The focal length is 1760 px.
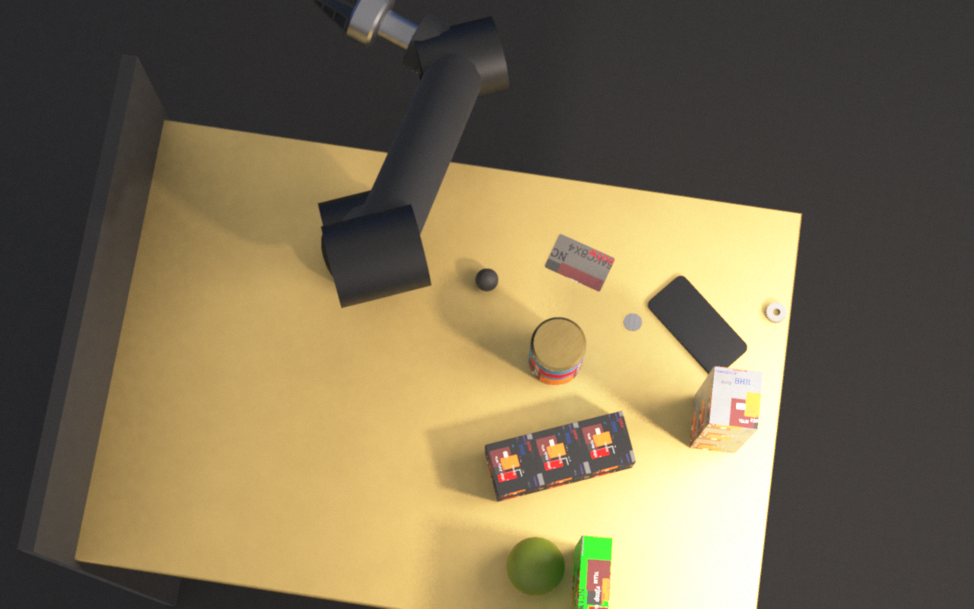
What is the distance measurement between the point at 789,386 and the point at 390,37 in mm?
1225

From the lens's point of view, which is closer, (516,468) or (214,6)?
(516,468)

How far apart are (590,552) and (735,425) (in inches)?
9.54

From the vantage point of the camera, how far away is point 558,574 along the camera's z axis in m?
2.31

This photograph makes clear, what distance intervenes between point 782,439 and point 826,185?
0.50 meters

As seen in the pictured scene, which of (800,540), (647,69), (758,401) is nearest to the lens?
(758,401)

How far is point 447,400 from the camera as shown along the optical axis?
7.946ft

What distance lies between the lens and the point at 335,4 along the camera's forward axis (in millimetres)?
2444

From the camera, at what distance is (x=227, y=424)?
94.97 inches

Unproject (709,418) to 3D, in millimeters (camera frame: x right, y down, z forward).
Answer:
(280, 143, 2214)

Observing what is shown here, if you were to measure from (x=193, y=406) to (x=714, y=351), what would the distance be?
722 millimetres

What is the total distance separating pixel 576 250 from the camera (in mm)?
2472

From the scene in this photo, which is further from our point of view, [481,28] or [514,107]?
[514,107]

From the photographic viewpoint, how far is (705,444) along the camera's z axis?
236.1cm

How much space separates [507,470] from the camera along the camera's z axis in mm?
2334

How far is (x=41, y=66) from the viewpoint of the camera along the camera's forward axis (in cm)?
341.8

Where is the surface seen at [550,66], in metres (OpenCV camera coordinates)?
(0.124, -0.463, 3.427)
